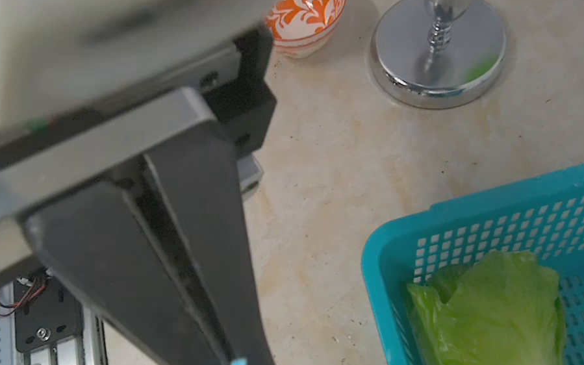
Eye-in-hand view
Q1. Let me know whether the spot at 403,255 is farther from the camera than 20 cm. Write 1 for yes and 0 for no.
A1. 1

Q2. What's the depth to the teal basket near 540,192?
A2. 32.5 cm

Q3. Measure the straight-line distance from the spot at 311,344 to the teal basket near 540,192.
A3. 22.0 cm

